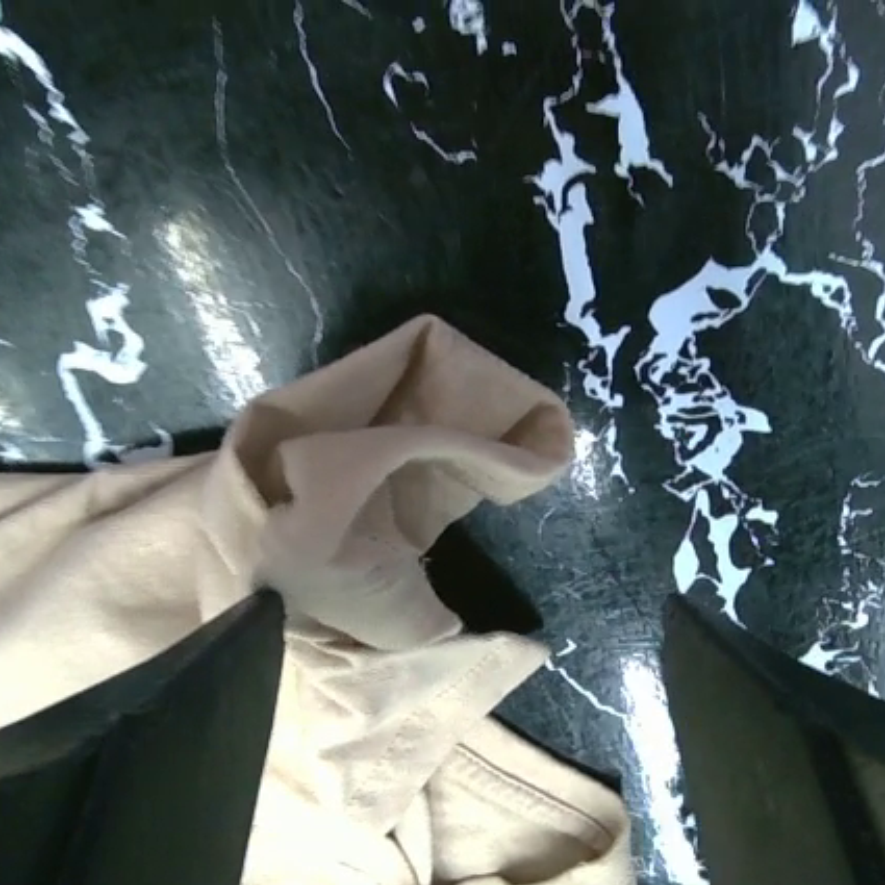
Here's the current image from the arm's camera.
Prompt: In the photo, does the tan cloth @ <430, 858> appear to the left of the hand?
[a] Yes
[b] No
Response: [a]

